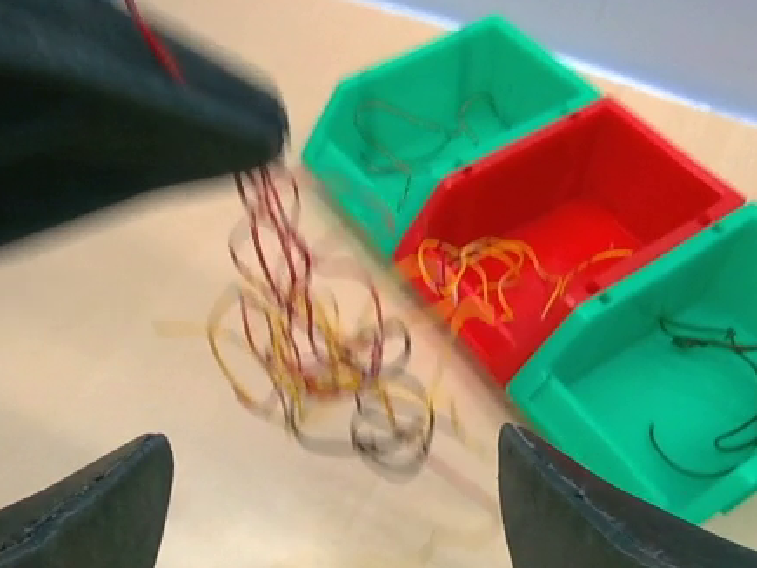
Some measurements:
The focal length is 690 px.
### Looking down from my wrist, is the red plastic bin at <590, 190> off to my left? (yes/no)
no

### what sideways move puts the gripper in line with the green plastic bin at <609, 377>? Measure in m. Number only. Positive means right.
+0.165

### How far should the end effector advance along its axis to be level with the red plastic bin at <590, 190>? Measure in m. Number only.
0.335

